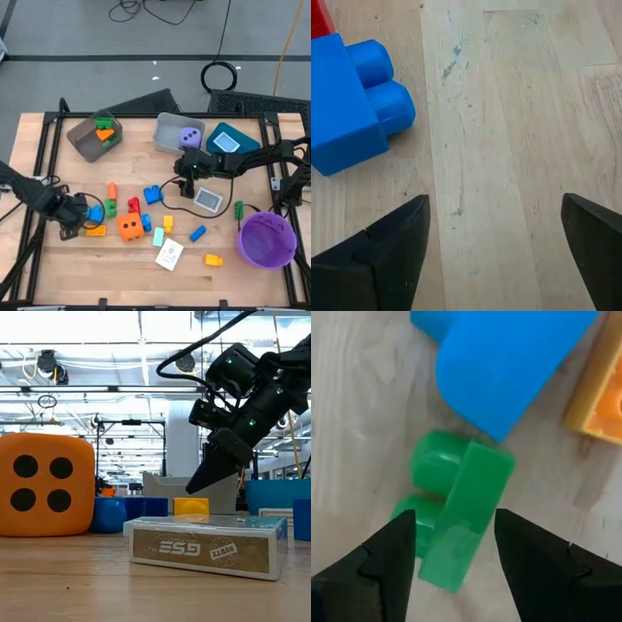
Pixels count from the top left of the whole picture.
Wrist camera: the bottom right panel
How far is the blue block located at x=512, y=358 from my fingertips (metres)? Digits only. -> 0.061
